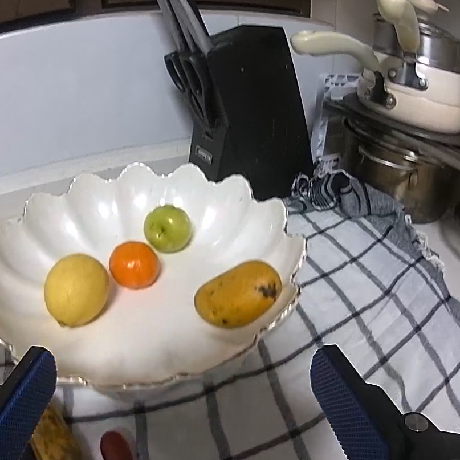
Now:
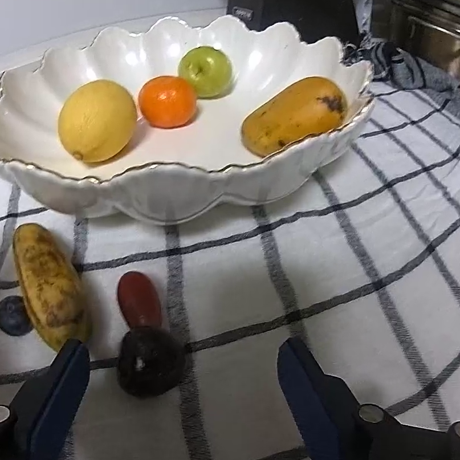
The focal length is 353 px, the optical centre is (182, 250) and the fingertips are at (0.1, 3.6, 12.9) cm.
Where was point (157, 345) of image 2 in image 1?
out of view
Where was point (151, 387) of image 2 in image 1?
out of view
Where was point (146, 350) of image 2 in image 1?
out of view
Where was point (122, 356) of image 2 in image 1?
out of view
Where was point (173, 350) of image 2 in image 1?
out of view
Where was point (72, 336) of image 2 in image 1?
out of view
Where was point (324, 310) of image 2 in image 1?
[249, 456]
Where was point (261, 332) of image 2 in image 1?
out of view
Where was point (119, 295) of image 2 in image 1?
[102, 449]
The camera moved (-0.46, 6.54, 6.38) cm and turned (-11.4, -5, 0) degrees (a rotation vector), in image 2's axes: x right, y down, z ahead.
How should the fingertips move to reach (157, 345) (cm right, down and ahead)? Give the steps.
Same point in image 1: out of view, so can't triangulate
Depth by eye ~ 13.1 cm
Right of the camera = (x - centre x) * depth / focal length = (157 - 182) * 13.1 / 353 = -0.9 cm
Down from the camera = (y - centre y) * depth / focal length = (345 - 250) * 13.1 / 353 = 3.5 cm
From the fingertips = (right, down, depth) - fingertips = (-0.9, 3.5, 13.1) - (0.1, 3.6, 12.9) = (-1.0, -0.1, 0.2) cm
Would closing now pinch that exact spot? yes
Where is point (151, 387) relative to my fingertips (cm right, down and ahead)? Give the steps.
Same point in image 1: out of view, so can't triangulate
Depth by eye ~ 12.8 cm
Right of the camera ~ -1.2 cm
Down from the camera ~ 5.3 cm
From the fingertips = (right, down, depth) - fingertips = (-1.2, 5.3, 12.8) - (0.1, 3.6, 12.9) = (-1.3, 1.7, -0.1) cm
Would closing now pinch that exact spot? maybe
